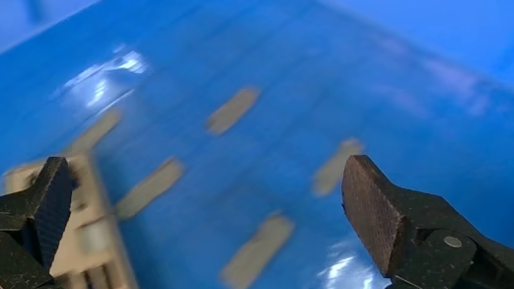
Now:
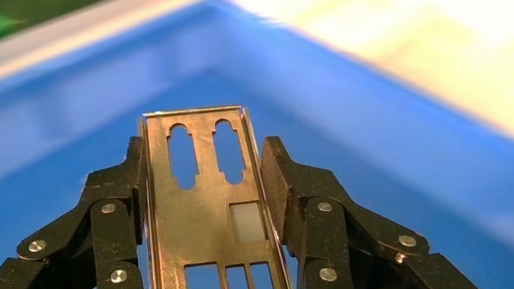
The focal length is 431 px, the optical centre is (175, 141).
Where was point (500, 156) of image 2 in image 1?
out of view
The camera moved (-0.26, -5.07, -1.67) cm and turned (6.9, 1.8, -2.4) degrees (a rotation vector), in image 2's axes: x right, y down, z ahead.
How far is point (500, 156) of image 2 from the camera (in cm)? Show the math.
Match in image 1: out of view, so can't triangulate
Depth by eye ≈ 27.7 cm
